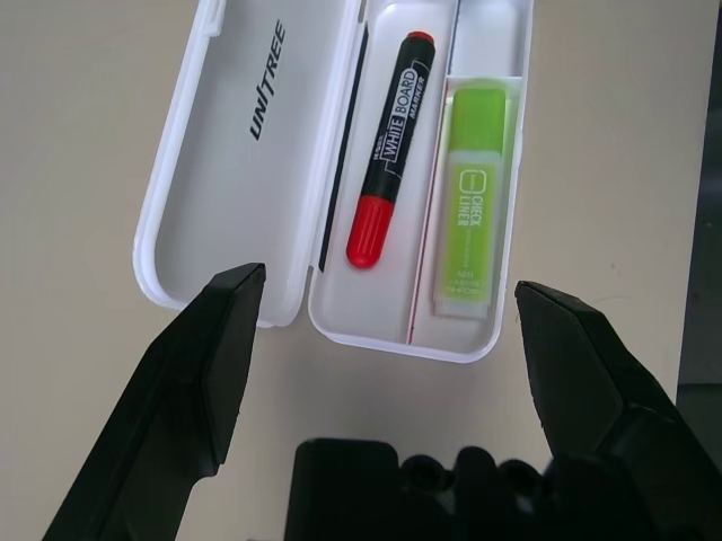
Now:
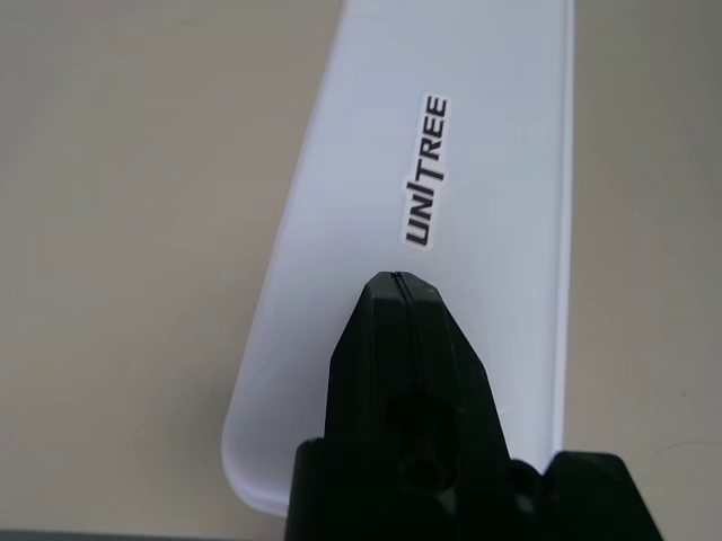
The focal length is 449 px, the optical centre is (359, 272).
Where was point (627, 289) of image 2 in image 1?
[576, 204]
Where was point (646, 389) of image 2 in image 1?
[584, 270]
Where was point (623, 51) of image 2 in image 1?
[587, 18]
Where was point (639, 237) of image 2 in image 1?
[587, 167]
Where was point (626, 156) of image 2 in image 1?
[583, 106]
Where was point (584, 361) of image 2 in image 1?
[543, 255]
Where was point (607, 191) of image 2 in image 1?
[566, 134]
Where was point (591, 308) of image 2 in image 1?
[550, 219]
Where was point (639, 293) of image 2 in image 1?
[584, 207]
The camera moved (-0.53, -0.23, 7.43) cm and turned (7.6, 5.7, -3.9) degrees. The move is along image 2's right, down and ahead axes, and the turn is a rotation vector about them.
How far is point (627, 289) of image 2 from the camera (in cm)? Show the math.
In image 1: (576, 204)
Lens distortion: small
With the camera's turn undone = (576, 204) rotated by (-7.6, -5.7, 3.9) degrees = (524, 278)
Parallax in x = 524 - 627 = -103 px
Pixels from centre = 524 - 359 = 165 px
Depth = (focal length * move right - pixels from centre * move ahead) / parallax = (449 * (-0.53) - 165 * 7.43) / (-103) = (-237.97 - 1225.95) / (-103) = -1463.92 / (-103) = 14.2 cm
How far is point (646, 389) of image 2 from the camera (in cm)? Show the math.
In image 1: (584, 270)
Lens distortion: small
With the camera's turn undone = (584, 270) rotated by (-7.6, -5.7, 3.9) degrees = (530, 342)
Parallax in x = 530 - 646 = -116 px
Pixels from centre = 530 - 359 = 171 px
Depth = (focal length * move right - pixels from centre * move ahead) / parallax = (449 * (-0.53) - 171 * 7.43) / (-116) = (-237.97 - 1270.53) / (-116) = -1508.5 / (-116) = 13.0 cm
